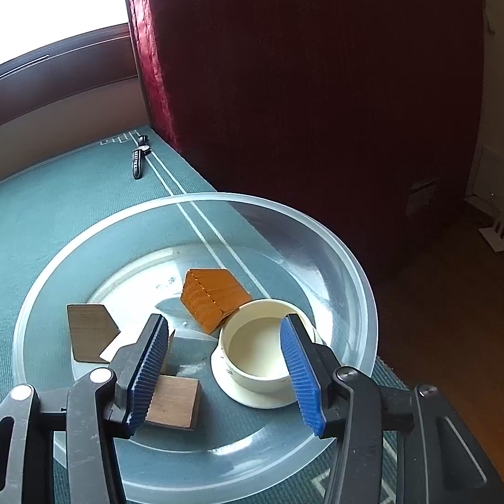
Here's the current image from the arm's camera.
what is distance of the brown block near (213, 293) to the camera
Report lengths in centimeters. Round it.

15 centimeters

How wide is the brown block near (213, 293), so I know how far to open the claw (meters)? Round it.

0.03 meters

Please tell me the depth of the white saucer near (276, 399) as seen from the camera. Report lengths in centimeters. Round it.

13 centimeters

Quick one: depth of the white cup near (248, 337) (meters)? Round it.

0.15 meters

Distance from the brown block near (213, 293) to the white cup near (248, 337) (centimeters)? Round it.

3 centimeters

